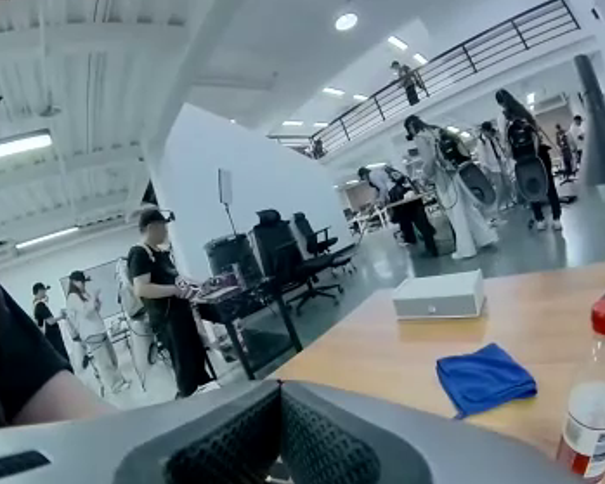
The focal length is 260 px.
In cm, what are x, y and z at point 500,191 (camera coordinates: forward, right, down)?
(375.9, 324.5, -86.0)

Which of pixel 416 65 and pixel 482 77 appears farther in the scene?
pixel 416 65

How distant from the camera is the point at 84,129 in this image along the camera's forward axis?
7.121 feet

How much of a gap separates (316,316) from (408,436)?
239.0 cm

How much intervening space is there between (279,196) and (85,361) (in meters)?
3.560

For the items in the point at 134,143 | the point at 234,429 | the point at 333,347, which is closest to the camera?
the point at 234,429

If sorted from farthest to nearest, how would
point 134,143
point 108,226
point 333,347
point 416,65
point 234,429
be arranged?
point 416,65 → point 108,226 → point 134,143 → point 333,347 → point 234,429

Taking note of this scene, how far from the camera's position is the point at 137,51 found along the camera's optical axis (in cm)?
164.7

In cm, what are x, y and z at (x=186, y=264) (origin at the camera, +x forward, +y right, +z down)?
(283.4, -133.4, 25.0)

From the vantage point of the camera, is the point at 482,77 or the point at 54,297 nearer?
the point at 54,297

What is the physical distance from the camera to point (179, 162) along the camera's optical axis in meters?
2.982

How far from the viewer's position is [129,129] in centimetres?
261.0

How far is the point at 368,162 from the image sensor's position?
17.743ft

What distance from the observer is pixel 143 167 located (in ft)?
11.236

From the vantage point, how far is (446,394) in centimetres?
39.4

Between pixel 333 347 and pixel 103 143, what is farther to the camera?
pixel 103 143

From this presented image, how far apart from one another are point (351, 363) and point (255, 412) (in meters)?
0.603

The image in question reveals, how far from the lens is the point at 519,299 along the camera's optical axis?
0.579m

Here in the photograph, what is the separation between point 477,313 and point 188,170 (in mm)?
3261

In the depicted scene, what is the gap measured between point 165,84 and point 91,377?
3487 millimetres

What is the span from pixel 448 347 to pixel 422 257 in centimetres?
264.4

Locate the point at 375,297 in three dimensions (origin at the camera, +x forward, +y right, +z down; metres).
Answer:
(1.017, 0.293, 0.220)

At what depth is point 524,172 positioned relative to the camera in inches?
85.33
